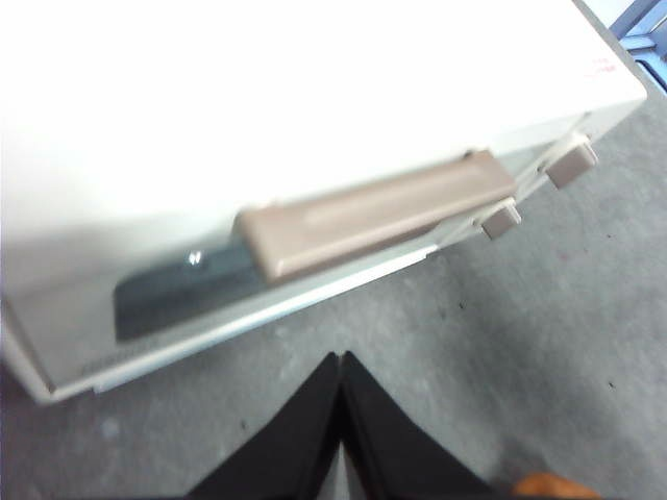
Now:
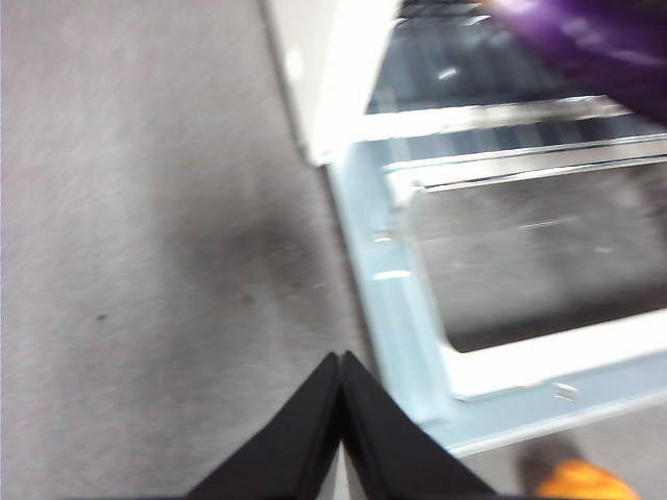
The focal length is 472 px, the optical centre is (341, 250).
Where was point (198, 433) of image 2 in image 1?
out of view
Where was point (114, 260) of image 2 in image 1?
out of view
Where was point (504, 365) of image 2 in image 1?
out of view
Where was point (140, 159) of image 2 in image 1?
out of view
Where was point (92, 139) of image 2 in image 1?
out of view
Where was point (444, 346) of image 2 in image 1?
out of view
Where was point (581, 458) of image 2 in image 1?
out of view
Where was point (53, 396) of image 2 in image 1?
out of view
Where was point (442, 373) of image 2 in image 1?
out of view
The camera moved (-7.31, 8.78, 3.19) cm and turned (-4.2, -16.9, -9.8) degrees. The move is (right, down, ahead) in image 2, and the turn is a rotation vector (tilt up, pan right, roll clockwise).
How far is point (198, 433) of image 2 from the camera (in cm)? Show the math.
In image 1: out of view, so can't triangulate
Estimated depth ≈ 23.6 cm
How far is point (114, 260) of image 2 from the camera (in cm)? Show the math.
In image 1: out of view, so can't triangulate
Estimated depth ≈ 26.1 cm
